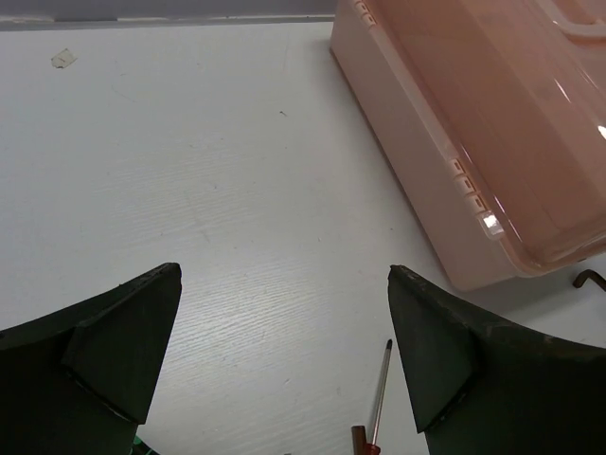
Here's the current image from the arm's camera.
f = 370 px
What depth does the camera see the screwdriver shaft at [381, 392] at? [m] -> 0.34 meters.
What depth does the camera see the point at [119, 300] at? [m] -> 0.10 meters.
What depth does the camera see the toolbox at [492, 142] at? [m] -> 0.31 meters.
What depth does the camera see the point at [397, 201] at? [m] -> 0.45 meters.
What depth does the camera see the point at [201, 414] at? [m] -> 0.31 meters.
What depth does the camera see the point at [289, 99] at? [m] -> 0.48 meters.
